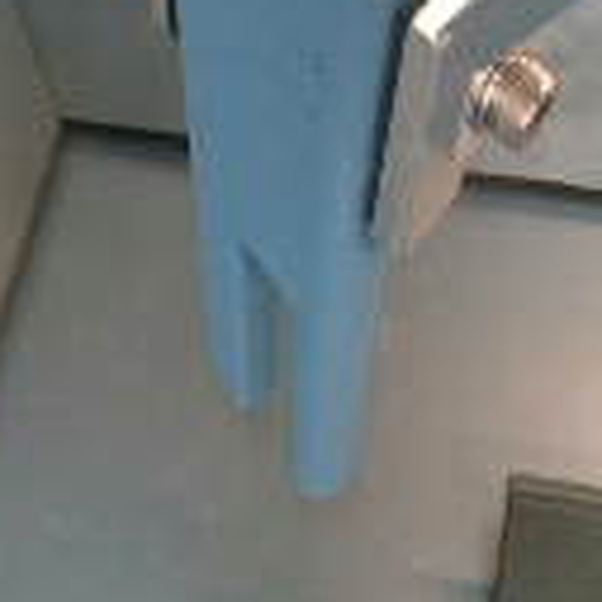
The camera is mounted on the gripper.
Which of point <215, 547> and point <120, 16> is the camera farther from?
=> point <120, 16>
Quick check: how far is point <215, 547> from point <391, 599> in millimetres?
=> 65 millimeters
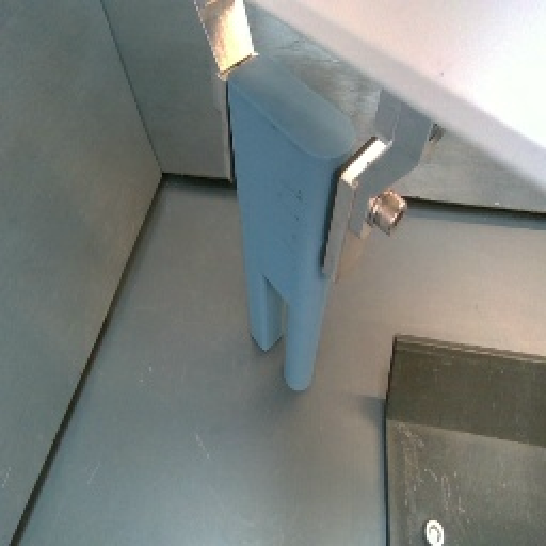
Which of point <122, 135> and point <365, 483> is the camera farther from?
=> point <122, 135>
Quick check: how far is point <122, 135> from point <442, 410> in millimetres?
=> 298 millimeters
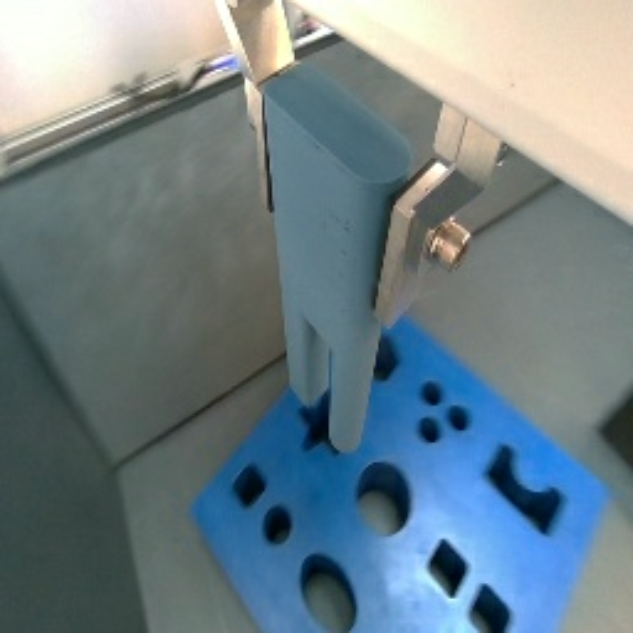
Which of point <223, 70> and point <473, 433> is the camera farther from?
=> point <223, 70>
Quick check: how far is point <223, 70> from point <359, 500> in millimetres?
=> 535 millimeters
